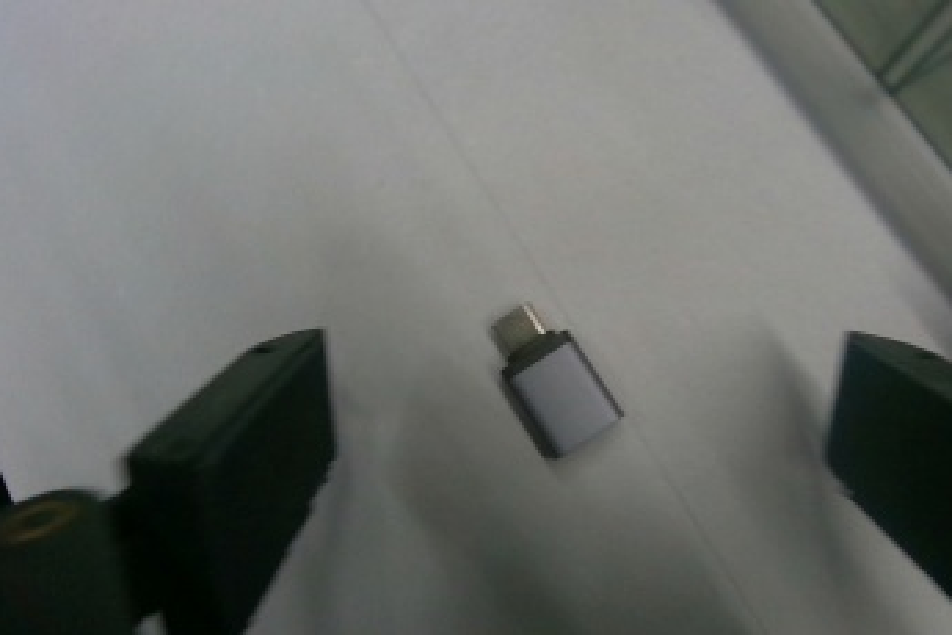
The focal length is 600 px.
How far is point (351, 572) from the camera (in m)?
0.109
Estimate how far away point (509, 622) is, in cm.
10.6
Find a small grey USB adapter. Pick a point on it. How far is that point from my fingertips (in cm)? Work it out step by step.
Where the fingertips would meet: pixel (570, 365), depth ≈ 11.2 cm
Small grey USB adapter: pixel (561, 396), depth ≈ 10.5 cm
Ahead = object depth - fingertip depth = 10.5 - 11.2 = -0.7 cm
Right of the fingertips ≈ -0.2 cm
Down from the fingertips ≈ 0.5 cm
Distance = √(ahead² + right² + down²) = √((-0.7)² + (-0.2)² + 0.5²) = 0.9 cm
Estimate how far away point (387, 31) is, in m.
0.125
